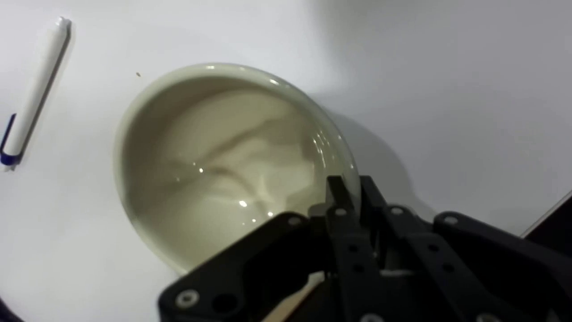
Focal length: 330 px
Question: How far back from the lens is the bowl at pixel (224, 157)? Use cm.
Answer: 20.7 cm or so.

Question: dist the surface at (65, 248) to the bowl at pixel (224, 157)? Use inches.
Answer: Around 7.8 in, point to point.

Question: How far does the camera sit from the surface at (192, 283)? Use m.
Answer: It's about 0.090 m away.

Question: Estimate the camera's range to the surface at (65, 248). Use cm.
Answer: 29.4 cm, roughly.

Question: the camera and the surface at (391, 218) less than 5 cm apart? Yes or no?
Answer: No

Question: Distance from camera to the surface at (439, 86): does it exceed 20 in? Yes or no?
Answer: No

